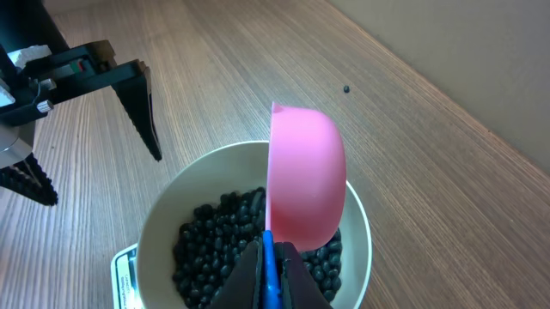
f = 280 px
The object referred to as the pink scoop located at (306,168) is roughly 2.6 inches long.
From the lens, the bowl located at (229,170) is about 10.3 inches away.
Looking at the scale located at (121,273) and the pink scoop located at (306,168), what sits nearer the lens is the pink scoop.
